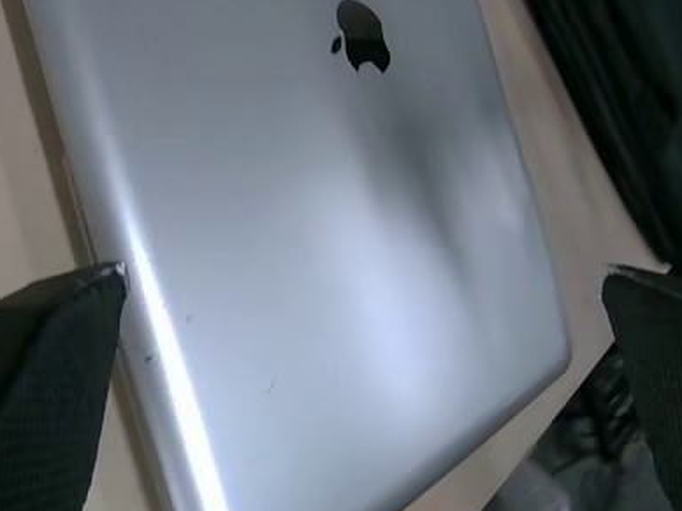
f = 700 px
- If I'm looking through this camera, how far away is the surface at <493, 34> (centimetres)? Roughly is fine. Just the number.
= 35
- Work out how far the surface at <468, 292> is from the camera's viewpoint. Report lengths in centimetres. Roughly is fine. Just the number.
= 26
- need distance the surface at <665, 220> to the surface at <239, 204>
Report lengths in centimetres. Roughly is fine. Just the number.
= 36
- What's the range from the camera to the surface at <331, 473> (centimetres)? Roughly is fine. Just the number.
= 19
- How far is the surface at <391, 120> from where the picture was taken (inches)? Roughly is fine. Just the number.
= 10
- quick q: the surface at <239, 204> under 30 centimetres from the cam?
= yes
